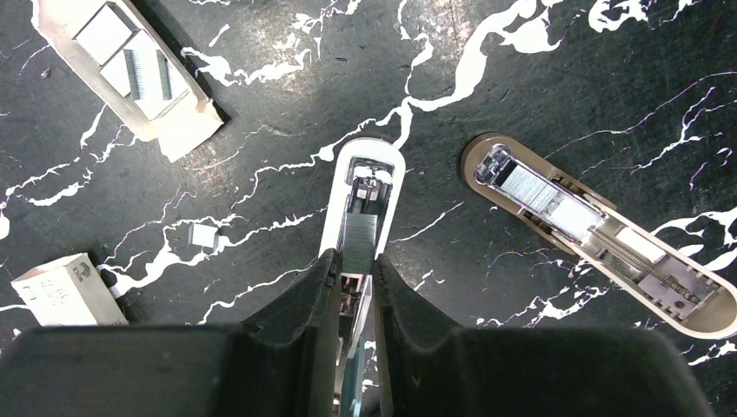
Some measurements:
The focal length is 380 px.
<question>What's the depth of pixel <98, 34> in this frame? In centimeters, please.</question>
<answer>14.2 centimeters or so.</answer>
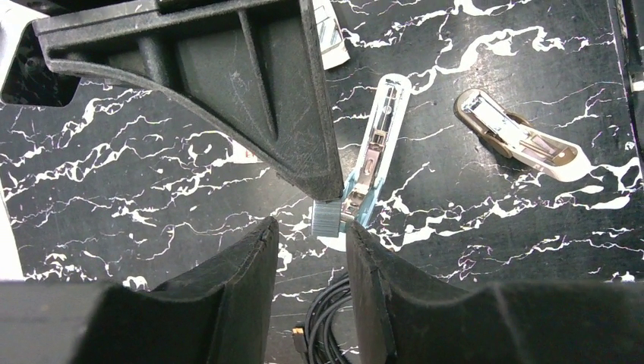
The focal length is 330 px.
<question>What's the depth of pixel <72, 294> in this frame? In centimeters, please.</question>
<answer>3.3 centimeters or so.</answer>
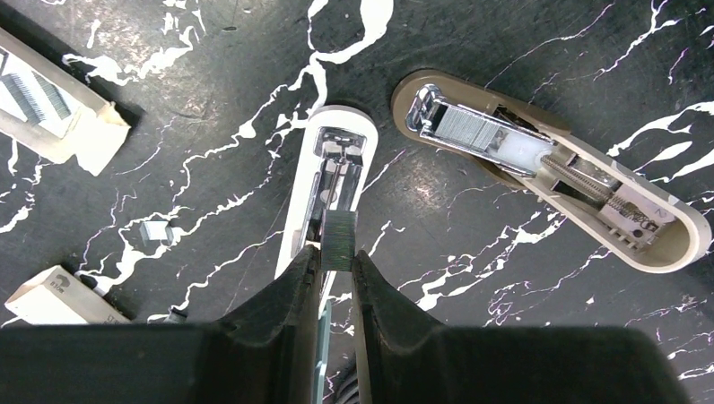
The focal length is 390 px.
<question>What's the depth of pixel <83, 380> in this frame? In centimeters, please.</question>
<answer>2.9 centimeters or so.</answer>
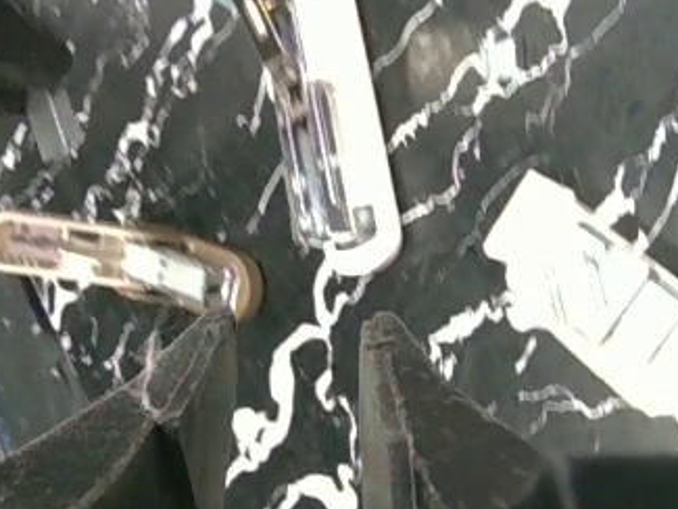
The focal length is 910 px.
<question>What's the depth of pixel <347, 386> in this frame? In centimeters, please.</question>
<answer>31.7 centimeters or so.</answer>
